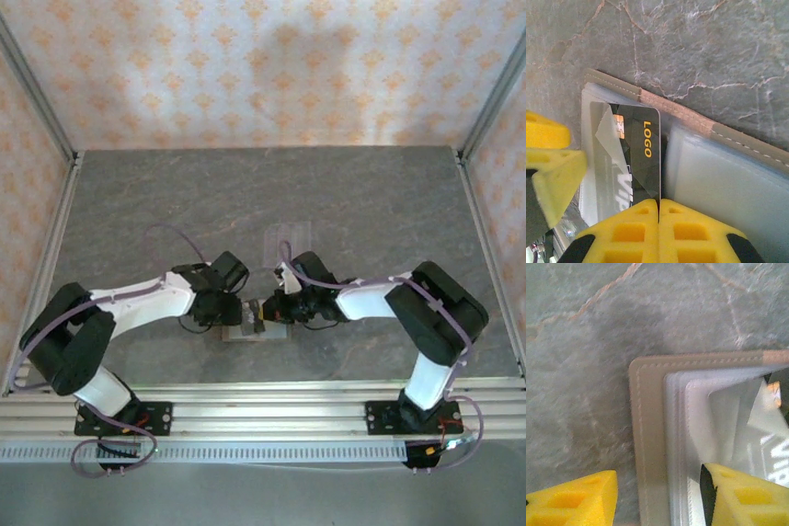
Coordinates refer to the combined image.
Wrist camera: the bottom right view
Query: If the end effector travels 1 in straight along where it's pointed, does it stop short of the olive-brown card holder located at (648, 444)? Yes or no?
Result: No.
